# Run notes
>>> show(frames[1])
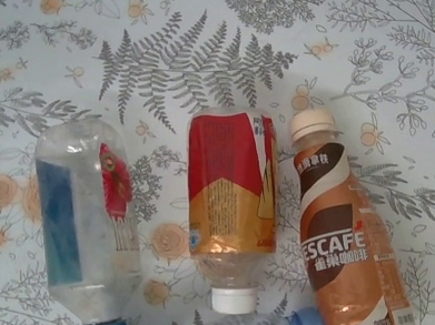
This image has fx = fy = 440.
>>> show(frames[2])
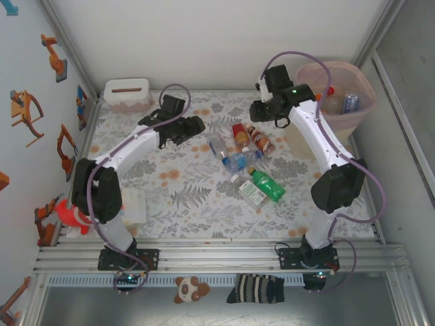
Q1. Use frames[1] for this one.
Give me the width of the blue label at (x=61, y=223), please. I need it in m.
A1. 0.02 m

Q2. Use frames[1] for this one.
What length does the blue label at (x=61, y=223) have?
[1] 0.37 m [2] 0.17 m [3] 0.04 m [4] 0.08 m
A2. [4] 0.08 m

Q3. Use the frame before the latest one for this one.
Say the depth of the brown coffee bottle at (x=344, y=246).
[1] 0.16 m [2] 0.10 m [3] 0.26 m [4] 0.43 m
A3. [3] 0.26 m

